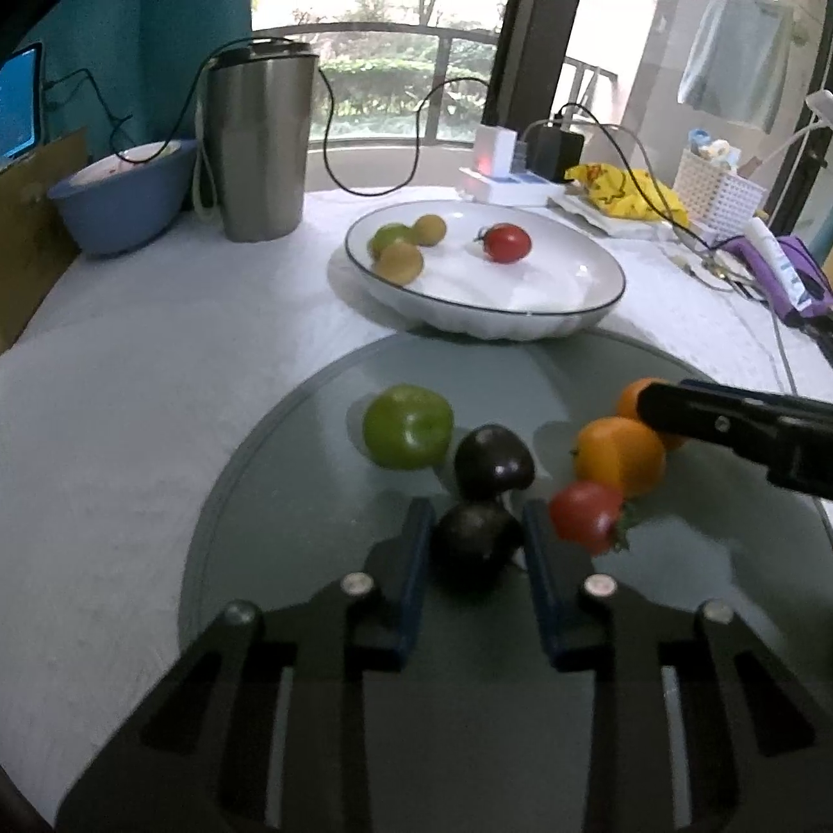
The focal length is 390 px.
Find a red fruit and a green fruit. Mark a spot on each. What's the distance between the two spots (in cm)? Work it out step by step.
Red fruit: pixel (504, 241), depth ≈ 24.4 cm
Green fruit: pixel (408, 426), depth ≈ 12.9 cm
Difference across the image ≈ 12.6 cm
Depth difference = 24.4 - 12.9 = 11.5 cm
Straight-line distance = sqrt(difference across the image^2 + depth difference^2) = sqrt(12.6^2 + 11.5^2) = 17.1 cm
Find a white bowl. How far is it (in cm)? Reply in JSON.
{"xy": [554, 293], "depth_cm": 24.4}
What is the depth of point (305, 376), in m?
0.170
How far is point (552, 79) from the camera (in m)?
0.362
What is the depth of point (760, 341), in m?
0.281
